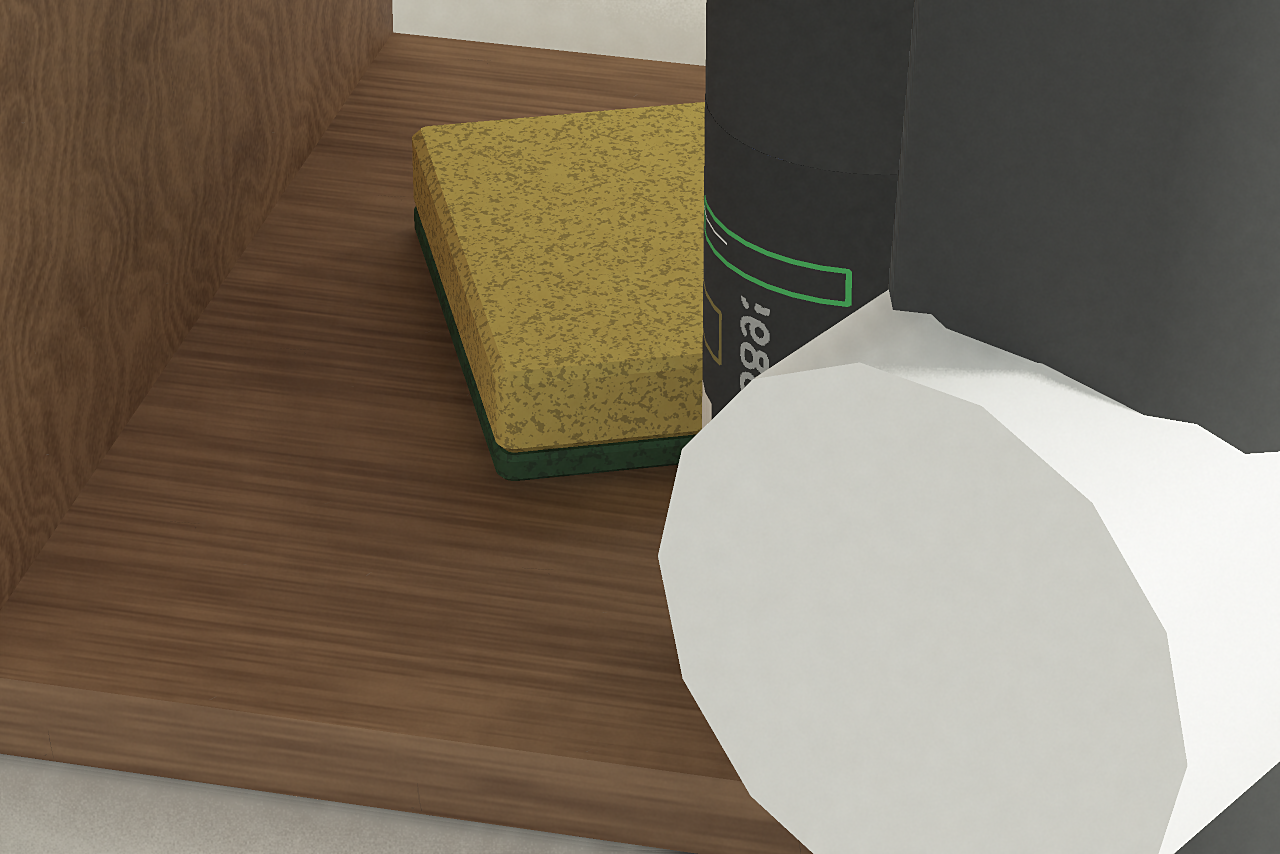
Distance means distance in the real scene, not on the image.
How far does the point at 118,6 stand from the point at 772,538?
279 millimetres

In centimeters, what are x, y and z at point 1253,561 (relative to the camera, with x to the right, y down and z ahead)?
(8.5, 1.9, 63.9)

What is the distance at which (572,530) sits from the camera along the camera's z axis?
2.940 ft

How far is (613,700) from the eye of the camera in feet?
2.771

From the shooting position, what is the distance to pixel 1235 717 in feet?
2.098

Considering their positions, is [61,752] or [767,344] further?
[61,752]

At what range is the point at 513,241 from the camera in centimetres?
94.7

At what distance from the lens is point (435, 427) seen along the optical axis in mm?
930

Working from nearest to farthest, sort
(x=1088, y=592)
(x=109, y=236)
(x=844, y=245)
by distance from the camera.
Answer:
(x=1088, y=592)
(x=844, y=245)
(x=109, y=236)

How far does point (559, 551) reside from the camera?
0.889m

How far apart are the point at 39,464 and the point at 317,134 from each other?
17.8cm

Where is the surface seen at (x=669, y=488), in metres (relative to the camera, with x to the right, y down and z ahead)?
(0.006, 0.012, 0.910)

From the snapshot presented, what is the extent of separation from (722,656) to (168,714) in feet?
0.637

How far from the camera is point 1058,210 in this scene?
625mm

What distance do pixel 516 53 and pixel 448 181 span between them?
116 mm

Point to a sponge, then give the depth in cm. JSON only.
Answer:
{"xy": [571, 281], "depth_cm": 93.3}

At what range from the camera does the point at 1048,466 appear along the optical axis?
24.59 inches

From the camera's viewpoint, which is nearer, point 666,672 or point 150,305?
point 666,672
